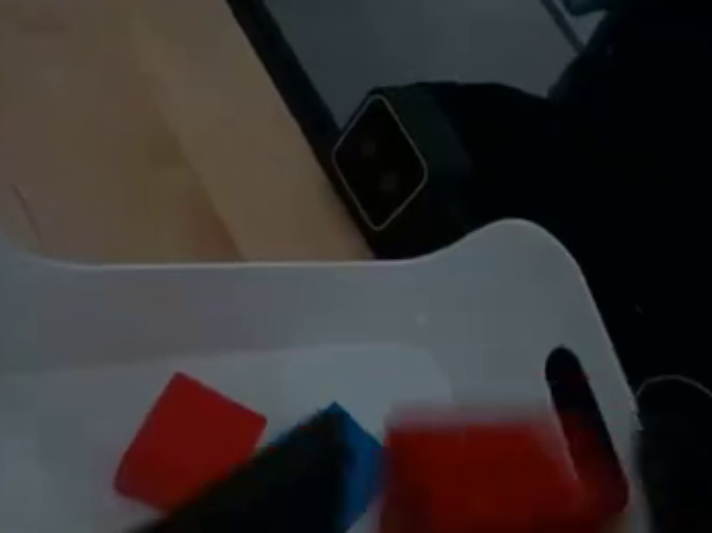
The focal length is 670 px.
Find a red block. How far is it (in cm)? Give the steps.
Position in the image: (200, 433)
Opposite edges: (156, 507), (223, 396)
Size in the image = √((223 − 156)² + (507 − 396)²) = 130 px
Physical size ≈ 3.5 cm
Distance = focal length × physical size / size in the image = 670 × 3.5 / 130 = 18.0 cm
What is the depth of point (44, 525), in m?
0.18
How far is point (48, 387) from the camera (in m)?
0.19
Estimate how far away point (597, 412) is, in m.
0.22
